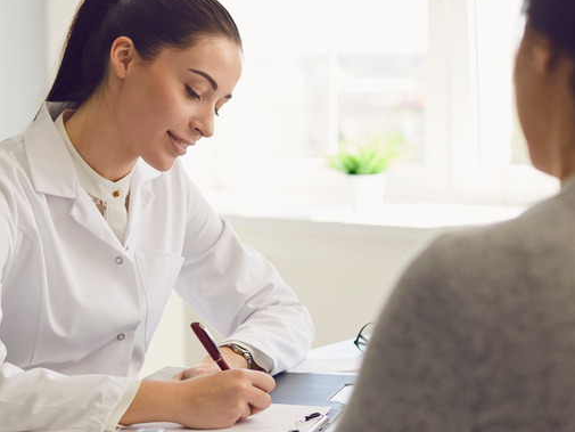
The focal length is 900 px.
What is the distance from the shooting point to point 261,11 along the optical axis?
10.0 ft

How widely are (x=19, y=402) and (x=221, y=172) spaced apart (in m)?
2.03

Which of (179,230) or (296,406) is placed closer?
(296,406)

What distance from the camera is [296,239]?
2.70m

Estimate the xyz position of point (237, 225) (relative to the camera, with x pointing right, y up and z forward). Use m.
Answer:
(-0.15, -0.03, 2.76)

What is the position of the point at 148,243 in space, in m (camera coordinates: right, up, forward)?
(-0.26, -0.05, 1.71)

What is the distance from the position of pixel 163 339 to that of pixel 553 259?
2513 millimetres

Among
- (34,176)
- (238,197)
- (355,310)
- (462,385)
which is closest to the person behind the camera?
(462,385)

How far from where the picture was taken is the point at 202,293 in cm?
185

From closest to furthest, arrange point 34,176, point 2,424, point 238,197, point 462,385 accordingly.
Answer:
point 462,385 < point 2,424 < point 34,176 < point 238,197

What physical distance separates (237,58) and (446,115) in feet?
4.21

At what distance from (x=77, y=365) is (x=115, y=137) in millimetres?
408

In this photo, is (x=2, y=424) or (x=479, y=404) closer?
(x=479, y=404)

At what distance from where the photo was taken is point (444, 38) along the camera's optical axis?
272cm

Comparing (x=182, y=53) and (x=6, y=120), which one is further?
(x=6, y=120)

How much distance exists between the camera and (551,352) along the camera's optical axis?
1.76 feet

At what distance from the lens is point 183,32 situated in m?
1.54

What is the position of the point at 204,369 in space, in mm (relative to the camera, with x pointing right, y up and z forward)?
(-130, -241, 1416)

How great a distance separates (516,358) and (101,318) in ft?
3.65

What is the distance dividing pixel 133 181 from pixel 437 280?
3.94ft

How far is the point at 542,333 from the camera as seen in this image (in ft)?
1.77

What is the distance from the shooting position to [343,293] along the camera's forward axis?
2616 mm

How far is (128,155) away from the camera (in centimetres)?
165
